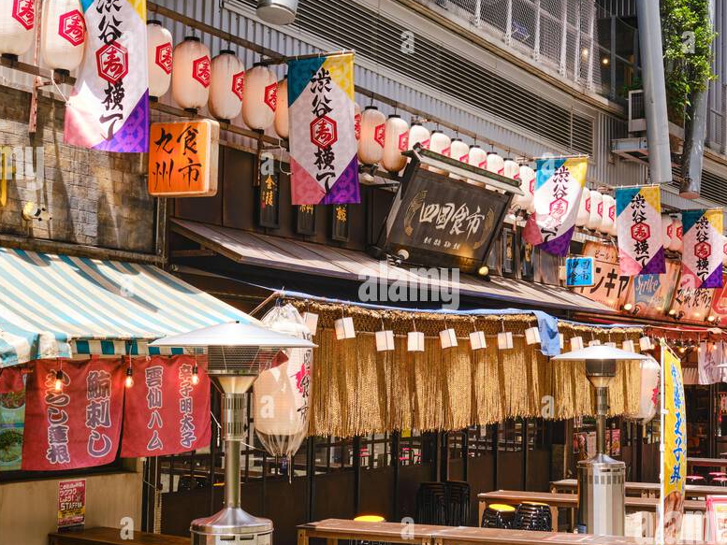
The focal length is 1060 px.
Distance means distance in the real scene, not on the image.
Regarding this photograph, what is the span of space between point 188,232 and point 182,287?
724mm

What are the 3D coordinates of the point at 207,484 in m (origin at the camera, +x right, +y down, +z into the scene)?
(-1.96, 2.67, 13.32)

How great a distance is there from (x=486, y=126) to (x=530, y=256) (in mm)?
2609

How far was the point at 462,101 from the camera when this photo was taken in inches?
769

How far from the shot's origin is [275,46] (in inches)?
586

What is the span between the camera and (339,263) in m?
14.1

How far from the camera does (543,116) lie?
22507mm

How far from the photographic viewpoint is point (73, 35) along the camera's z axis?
34.8 feet

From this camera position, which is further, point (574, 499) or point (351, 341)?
point (574, 499)

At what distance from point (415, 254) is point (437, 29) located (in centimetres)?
480

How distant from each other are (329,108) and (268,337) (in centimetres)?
591

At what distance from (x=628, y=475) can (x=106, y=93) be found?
61.2 ft

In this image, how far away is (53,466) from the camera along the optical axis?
32.9 feet

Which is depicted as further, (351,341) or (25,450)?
(351,341)

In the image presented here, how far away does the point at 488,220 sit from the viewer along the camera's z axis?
17.8m

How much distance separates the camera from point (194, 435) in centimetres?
1153

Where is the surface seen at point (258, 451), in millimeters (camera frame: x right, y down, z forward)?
(-1391, 2387, 14104)

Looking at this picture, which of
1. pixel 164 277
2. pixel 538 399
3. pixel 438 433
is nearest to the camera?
pixel 164 277

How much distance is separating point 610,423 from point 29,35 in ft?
55.9

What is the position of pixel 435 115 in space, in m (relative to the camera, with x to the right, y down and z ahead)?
(1.25, -2.72, 18.59)

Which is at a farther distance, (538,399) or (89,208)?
(538,399)

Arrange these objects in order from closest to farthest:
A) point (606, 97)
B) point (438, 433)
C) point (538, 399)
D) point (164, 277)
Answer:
1. point (164, 277)
2. point (538, 399)
3. point (438, 433)
4. point (606, 97)

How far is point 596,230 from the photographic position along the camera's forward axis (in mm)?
21225
